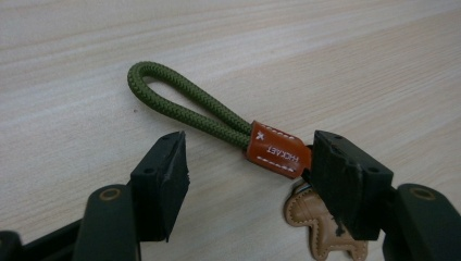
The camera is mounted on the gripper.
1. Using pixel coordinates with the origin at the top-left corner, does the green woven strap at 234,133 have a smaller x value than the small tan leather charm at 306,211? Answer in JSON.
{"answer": "yes"}
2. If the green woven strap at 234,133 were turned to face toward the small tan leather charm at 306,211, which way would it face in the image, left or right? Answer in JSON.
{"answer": "right"}
